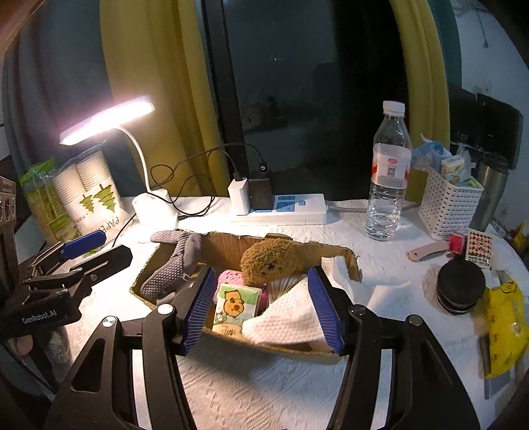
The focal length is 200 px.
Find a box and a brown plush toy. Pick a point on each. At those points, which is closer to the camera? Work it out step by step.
Box: pixel (223, 250), depth ≈ 28.7 cm
Brown plush toy: pixel (268, 260), depth ≈ 22.0 cm
Depths: 22.0 < 28.7
Answer: brown plush toy
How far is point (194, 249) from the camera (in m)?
0.26
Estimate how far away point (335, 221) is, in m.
0.37
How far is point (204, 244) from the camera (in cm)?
29.3
